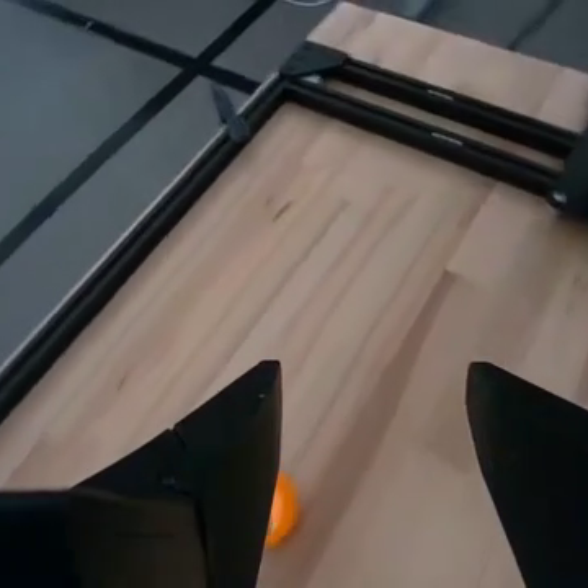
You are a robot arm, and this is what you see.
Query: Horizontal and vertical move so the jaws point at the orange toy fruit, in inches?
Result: Correction is 1.5 inches left and 7.7 inches down.
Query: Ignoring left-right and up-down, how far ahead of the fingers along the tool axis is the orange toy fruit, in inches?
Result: 7.5 inches in the pointing direction.
